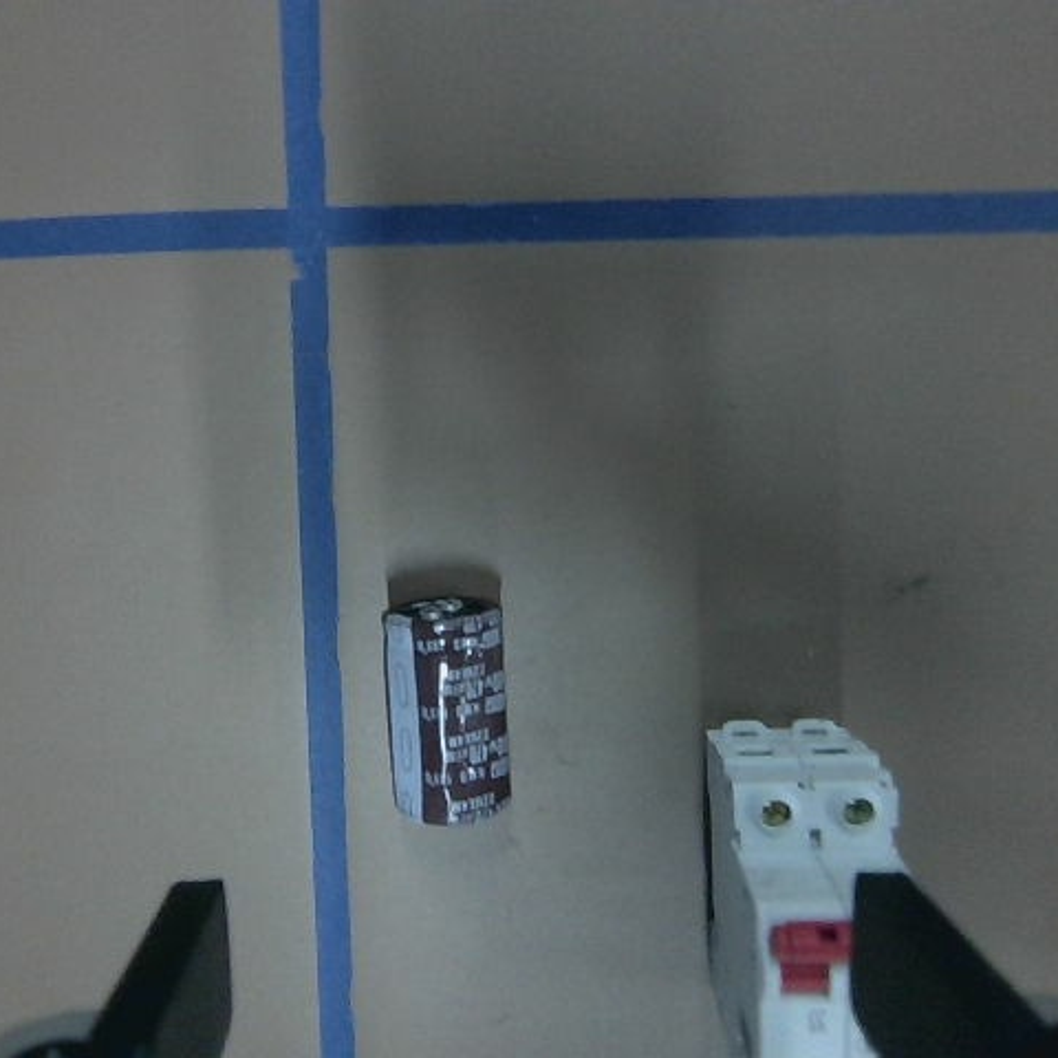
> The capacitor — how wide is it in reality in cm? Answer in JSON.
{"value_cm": 2.9}
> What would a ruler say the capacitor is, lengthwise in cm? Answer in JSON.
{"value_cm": 5.5}
